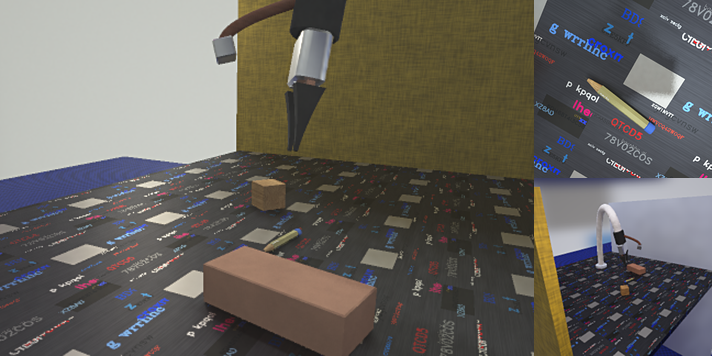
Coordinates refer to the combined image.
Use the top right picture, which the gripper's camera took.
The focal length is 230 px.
[INFO] range to pixel (673, 156): 9.6 in.
[INFO] range to the pencil located at (622, 106): 9.1 in.
[INFO] range to pixel (674, 65): 8.7 in.
[INFO] range to pixel (605, 177): 10.4 in.
